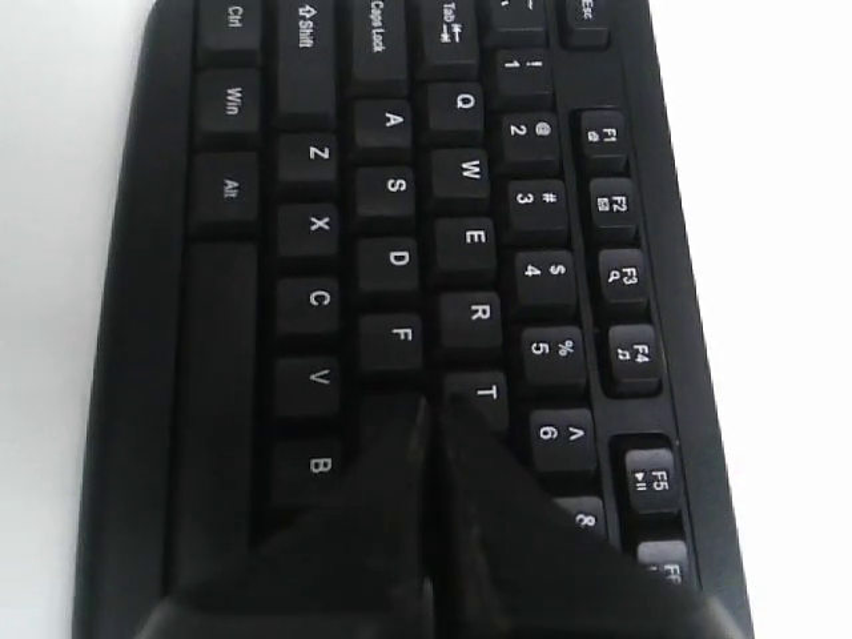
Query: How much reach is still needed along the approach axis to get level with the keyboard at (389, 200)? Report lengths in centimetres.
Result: 5.8 centimetres
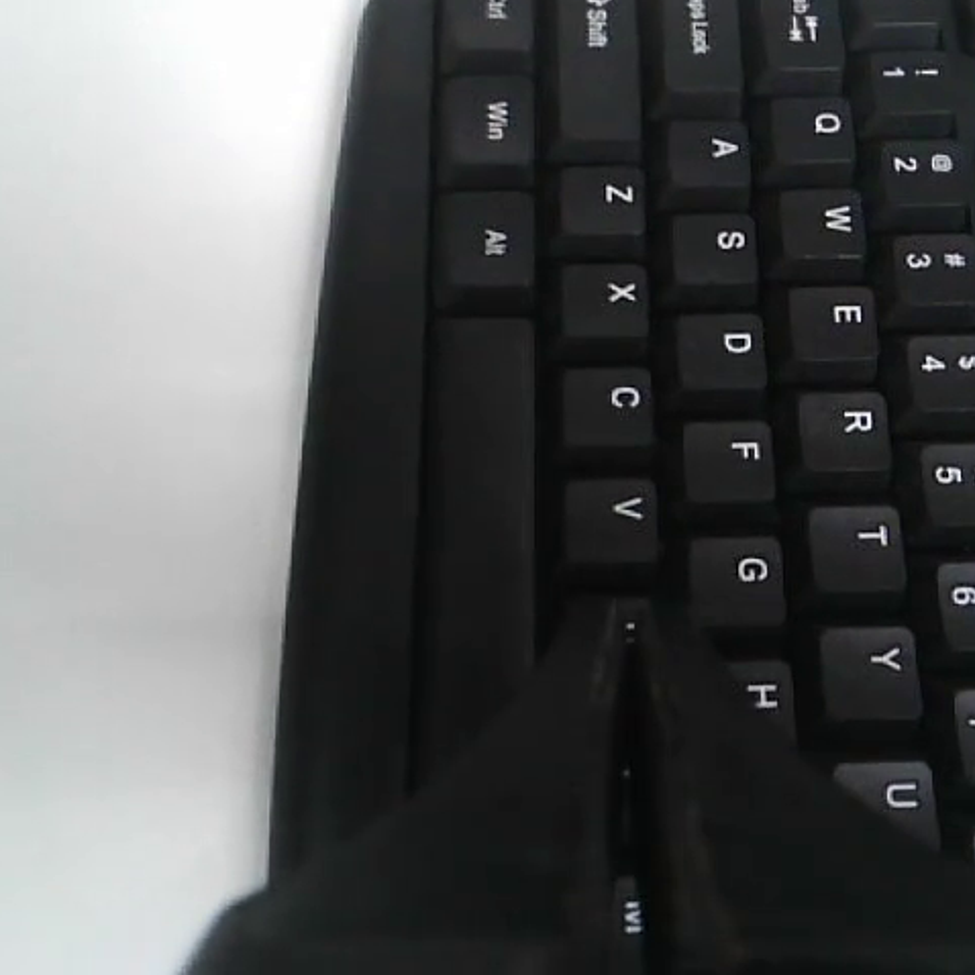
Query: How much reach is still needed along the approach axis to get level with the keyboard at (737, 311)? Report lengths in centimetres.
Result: 6.7 centimetres
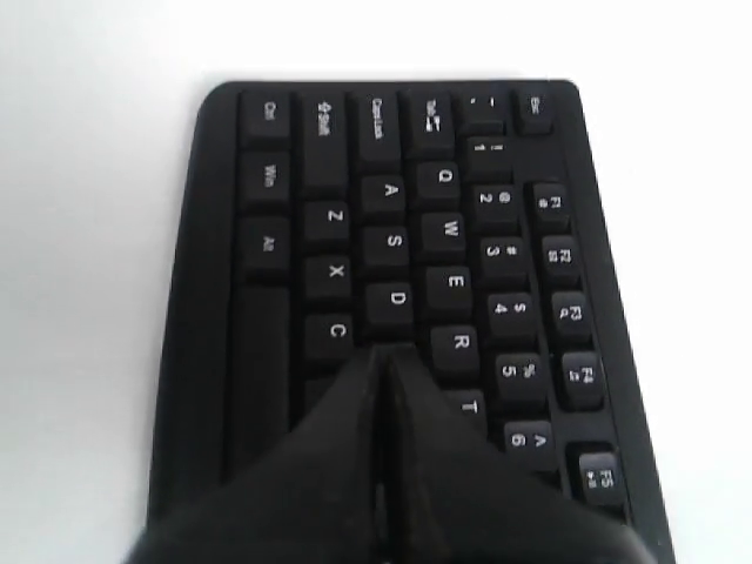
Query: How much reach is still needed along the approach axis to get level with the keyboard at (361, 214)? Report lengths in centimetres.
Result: 8.2 centimetres
